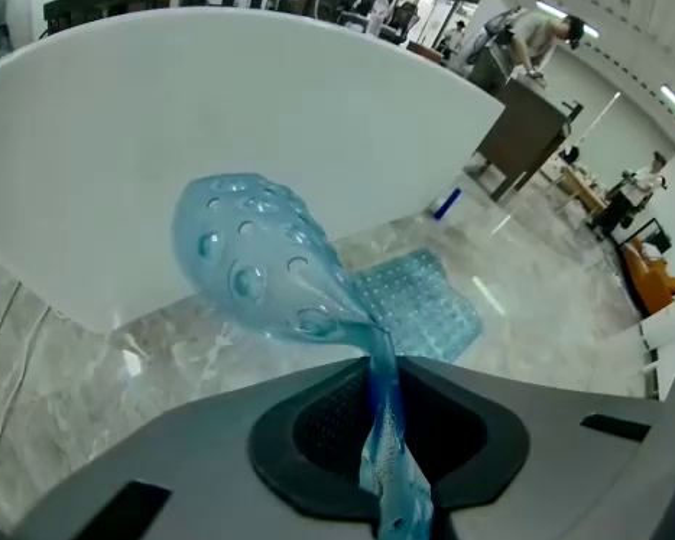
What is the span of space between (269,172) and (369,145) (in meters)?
0.23

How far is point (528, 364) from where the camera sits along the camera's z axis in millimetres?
634

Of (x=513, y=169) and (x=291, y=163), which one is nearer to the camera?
(x=291, y=163)

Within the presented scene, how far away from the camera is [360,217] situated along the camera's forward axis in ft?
2.32

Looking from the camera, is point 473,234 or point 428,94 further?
point 473,234

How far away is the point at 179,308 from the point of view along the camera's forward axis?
523 mm

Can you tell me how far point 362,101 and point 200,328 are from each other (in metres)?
0.62

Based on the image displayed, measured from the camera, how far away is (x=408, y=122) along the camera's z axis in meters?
0.44

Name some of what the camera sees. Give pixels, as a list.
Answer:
- mat (265,266)

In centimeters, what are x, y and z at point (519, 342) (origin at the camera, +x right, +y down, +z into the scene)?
(72.0, 31.8, 68.1)

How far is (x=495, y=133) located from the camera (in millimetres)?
1053

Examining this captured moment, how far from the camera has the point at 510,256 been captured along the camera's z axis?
972 mm

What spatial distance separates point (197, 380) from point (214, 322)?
0.14 metres

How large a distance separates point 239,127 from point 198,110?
6.5 cm

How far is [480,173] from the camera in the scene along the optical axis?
1495 mm

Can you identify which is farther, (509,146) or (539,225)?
(539,225)

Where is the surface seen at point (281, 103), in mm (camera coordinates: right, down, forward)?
(-95, -250, 280)

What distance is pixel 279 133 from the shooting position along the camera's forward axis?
326mm
